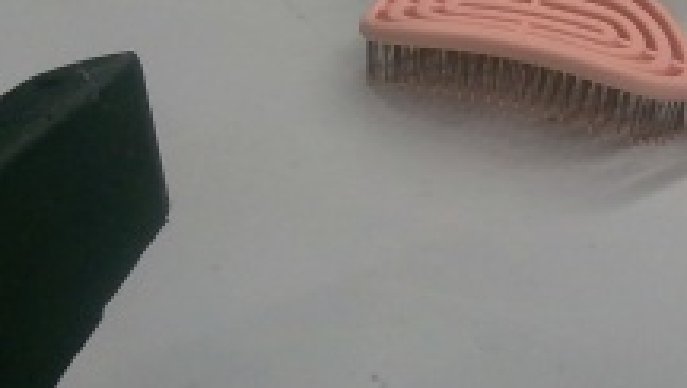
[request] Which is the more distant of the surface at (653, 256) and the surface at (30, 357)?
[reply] The surface at (653, 256) sits farther back.
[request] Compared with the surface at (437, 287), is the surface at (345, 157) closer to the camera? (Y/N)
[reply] N
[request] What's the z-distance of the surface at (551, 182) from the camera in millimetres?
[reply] Estimated at 209 millimetres.
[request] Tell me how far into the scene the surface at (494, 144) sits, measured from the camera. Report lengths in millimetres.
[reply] That's 224 millimetres.
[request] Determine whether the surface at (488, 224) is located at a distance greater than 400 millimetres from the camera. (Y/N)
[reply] N
